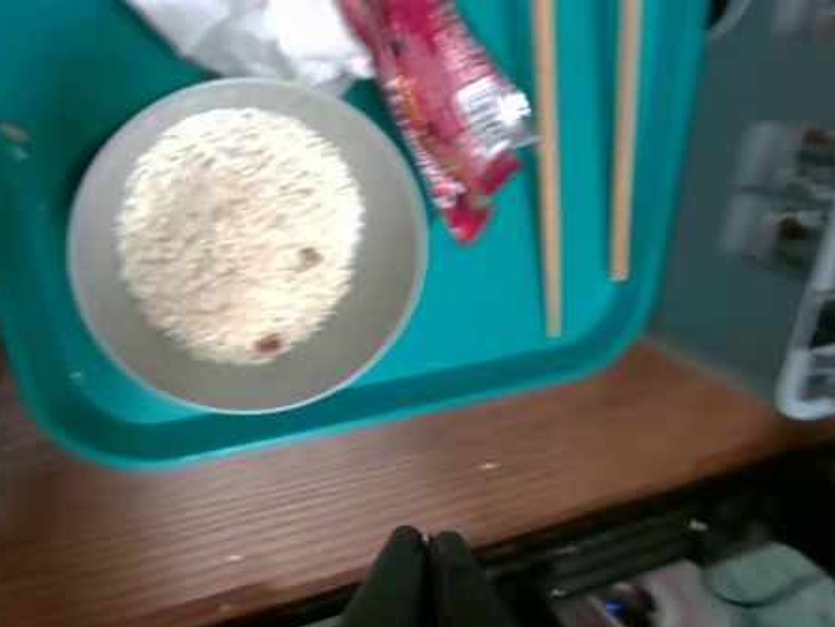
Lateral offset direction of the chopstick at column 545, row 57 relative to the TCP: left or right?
Right, I think.
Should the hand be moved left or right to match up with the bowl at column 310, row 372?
Confirmed: left.
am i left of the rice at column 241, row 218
No
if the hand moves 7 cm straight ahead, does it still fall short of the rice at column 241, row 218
Yes
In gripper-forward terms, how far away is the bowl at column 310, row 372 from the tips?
Around 14.4 cm to go.
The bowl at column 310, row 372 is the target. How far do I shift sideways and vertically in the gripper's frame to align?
The alignment correction needed for the bowl at column 310, row 372 in the end effector's frame is 4.7 cm left and 4.8 cm down.
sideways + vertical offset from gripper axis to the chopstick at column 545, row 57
It's 4.8 cm right and 6.7 cm up in the gripper's frame.
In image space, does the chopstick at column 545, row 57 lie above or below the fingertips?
In the frame, the chopstick at column 545, row 57 is above the fingertips.
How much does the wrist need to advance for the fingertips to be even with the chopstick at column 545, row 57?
Something like 20.0 cm.
